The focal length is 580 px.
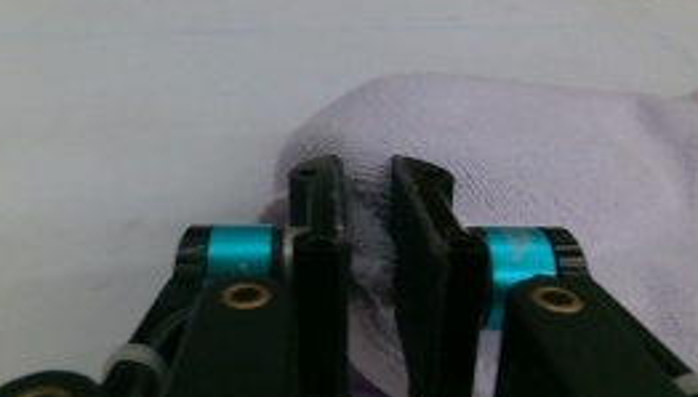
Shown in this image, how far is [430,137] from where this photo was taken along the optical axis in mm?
124

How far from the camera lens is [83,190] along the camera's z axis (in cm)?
14.2

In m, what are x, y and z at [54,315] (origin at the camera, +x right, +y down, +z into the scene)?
(-0.066, 0.026, 0.125)

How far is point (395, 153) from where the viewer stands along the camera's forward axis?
0.380 ft

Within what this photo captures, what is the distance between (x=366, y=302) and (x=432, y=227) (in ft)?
0.071

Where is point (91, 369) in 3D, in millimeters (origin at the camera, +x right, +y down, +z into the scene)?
(-56, 37, 122)

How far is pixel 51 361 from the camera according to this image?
12.1cm

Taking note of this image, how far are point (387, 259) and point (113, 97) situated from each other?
103 mm

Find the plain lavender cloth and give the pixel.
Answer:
(568, 169)

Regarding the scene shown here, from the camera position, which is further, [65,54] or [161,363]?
[65,54]

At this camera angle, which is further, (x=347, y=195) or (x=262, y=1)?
(x=262, y=1)

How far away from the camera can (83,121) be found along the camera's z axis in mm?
152

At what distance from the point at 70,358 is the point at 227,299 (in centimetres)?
7.4

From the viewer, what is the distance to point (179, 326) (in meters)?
0.072

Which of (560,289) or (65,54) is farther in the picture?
(65,54)

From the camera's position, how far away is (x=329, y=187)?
93 millimetres

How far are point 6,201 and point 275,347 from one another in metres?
0.107

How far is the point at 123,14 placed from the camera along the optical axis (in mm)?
176
